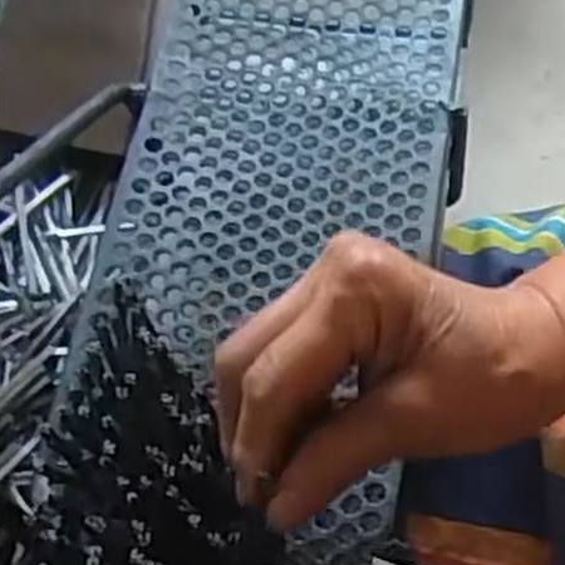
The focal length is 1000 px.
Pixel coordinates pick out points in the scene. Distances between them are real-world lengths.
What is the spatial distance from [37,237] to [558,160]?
801 millimetres

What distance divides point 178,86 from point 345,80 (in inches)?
3.17

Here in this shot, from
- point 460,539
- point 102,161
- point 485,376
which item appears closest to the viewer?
point 485,376

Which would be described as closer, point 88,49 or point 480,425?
point 480,425

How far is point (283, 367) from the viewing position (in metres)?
0.300

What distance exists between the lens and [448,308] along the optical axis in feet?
0.993

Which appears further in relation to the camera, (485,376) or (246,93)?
(246,93)

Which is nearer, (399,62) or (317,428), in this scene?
(317,428)

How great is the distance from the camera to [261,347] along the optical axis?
1.018 ft

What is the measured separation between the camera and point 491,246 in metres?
0.545

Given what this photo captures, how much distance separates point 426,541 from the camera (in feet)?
1.591

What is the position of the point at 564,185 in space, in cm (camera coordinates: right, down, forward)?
(33.7, -11.7, 117.4)

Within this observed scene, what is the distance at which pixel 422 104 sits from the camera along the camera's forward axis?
0.474 meters

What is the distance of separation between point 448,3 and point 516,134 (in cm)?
73.7

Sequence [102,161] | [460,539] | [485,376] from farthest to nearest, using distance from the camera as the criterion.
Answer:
[102,161], [460,539], [485,376]

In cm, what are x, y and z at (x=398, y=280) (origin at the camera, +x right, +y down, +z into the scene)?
(3.5, -0.1, 30.1)

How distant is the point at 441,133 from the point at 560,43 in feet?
2.913

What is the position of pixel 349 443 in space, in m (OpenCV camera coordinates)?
(0.021, 0.050, 0.303)

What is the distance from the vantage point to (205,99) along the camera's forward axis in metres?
0.492

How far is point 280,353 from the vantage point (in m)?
0.302

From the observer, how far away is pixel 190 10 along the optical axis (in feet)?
1.696

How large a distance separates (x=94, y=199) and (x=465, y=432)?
32.0 centimetres

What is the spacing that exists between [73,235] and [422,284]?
0.918ft
